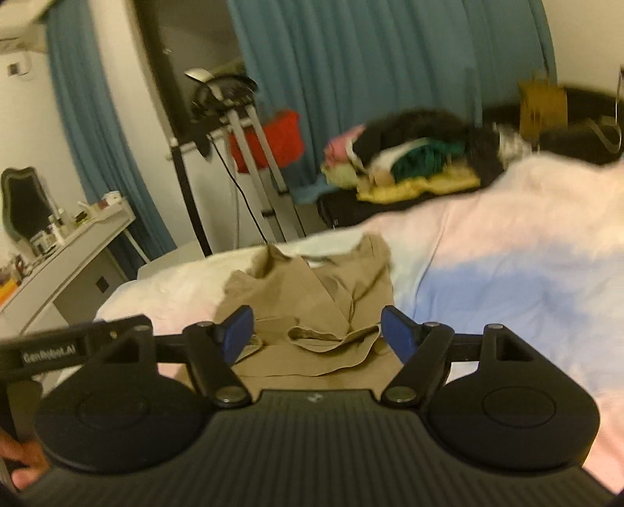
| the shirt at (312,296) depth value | 396 millimetres |
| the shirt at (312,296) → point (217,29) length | 1714 millimetres |
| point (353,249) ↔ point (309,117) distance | 1123 millimetres |
